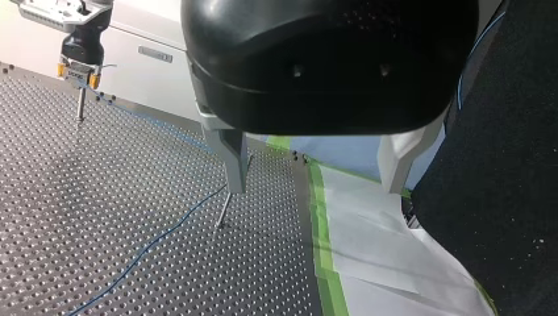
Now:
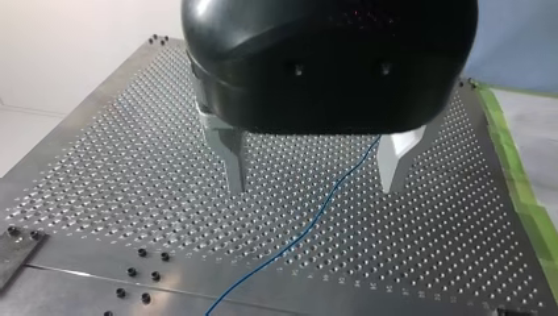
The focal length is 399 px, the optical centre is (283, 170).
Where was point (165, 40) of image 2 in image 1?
[9, 68]
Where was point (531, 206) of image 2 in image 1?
[328, 271]
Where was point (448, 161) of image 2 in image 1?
[269, 226]
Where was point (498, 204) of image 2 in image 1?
[302, 268]
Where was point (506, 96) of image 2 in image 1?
[329, 173]
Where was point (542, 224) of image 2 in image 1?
[333, 287]
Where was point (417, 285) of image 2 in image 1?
out of view
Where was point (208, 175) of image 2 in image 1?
[23, 222]
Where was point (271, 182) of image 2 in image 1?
[94, 234]
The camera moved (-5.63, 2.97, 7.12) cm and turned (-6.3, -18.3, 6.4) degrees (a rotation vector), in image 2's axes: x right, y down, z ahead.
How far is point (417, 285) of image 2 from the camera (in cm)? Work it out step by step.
Same point in image 1: out of view, so can't triangulate
Depth by eye ≈ 51.1 cm
